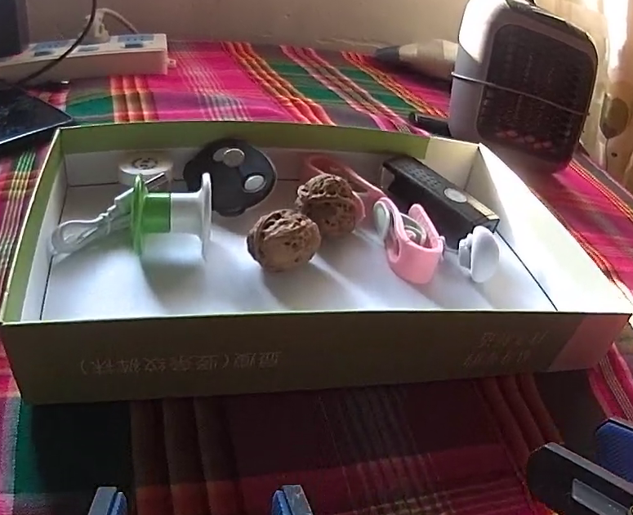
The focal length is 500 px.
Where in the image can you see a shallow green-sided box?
[282, 365]

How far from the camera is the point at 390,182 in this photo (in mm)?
276

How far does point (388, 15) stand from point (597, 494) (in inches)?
25.25

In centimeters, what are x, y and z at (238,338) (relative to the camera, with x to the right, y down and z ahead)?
(-2.2, 2.3, 13.8)

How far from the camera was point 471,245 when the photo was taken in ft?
0.751

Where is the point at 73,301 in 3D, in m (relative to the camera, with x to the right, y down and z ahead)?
(-0.091, 0.014, 0.174)

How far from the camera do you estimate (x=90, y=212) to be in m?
0.224

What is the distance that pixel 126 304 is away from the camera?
0.586ft

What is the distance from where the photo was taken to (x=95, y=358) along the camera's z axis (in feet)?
0.423

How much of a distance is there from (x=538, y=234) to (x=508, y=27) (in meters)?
0.173

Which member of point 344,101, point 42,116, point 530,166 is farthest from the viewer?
point 344,101

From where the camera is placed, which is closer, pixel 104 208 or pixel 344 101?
pixel 104 208

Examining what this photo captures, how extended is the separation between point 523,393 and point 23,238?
19.6 centimetres

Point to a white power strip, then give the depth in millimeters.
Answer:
(37,55), 381 millimeters

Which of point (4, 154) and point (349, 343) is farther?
point (4, 154)

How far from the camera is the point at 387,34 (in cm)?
64.2

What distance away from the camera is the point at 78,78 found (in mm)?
396

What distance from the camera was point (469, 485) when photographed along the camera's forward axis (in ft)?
0.490

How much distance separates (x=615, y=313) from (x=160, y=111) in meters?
0.307
